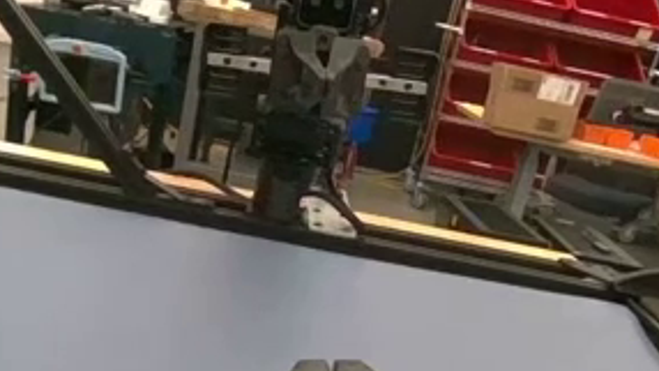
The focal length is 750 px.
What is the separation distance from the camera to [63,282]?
54.1 cm

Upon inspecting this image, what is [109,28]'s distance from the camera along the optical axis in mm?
2569

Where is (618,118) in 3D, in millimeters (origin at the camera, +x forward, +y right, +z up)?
(3481, 1273, 286)

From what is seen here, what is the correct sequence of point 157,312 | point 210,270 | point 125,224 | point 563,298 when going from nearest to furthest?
point 157,312 → point 210,270 → point 125,224 → point 563,298

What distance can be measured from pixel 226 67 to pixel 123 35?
6.829 ft

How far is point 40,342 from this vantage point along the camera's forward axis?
17.67 inches

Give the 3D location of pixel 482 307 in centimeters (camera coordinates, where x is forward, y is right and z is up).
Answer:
(68.4, 13.7, -11.2)

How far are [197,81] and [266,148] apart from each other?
6.721 feet

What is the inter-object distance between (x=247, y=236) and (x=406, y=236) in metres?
0.183

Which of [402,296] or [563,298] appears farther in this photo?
[563,298]

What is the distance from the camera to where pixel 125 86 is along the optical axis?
8.622 ft

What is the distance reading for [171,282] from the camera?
587 millimetres

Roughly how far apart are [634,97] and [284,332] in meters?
3.306

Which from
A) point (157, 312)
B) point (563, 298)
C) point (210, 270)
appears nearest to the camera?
point (157, 312)

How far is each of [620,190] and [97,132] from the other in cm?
347.1

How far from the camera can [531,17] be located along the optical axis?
3992mm

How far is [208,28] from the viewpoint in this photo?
8.978 ft

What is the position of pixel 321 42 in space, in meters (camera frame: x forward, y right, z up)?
(0.588, -0.008, 0.108)

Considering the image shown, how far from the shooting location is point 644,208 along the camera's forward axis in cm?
378.7

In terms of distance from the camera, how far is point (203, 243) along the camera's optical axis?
0.692 metres

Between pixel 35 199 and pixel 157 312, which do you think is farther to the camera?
pixel 35 199

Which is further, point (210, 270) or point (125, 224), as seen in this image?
point (125, 224)

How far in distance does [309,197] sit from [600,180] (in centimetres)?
328.0
